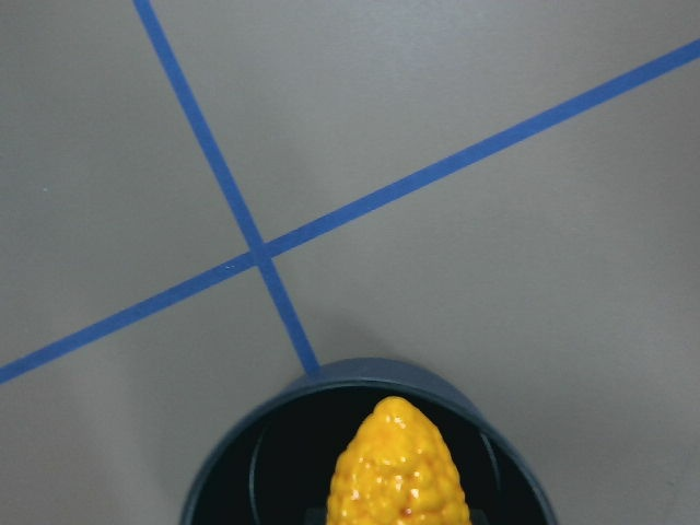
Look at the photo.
**Question:** Judge whether the spot at pixel column 283, row 463 lies more than 400 millimeters away from the camera.
A) No
B) Yes
**Answer:** A

**Question:** Compute the depth of the spot at pixel column 527, row 131 in camera coordinates.
A) 205 millimeters
B) 299 millimeters
**Answer:** B

**Question:** how far away is the spot at pixel column 78, row 433 from the spot at pixel column 313, row 456
A) 608 millimeters
B) 155 millimeters
C) 385 millimeters
D) 245 millimeters
**Answer:** B

**Question:** Next, the distance between the spot at pixel column 228, row 38 and the spot at pixel column 235, row 113.
A) 24 millimeters
B) 47 millimeters
C) 95 millimeters
D) 190 millimeters
**Answer:** B

**Question:** Please tell me the depth of the spot at pixel column 313, row 456 as seen from the camera.
A) 2640 millimeters
B) 298 millimeters
C) 617 millimeters
D) 1276 millimeters
**Answer:** B

**Question:** What distance separates the spot at pixel column 235, row 113 from the camera?
A) 1214 millimeters
B) 2381 millimeters
C) 619 millimeters
D) 316 millimeters
**Answer:** D

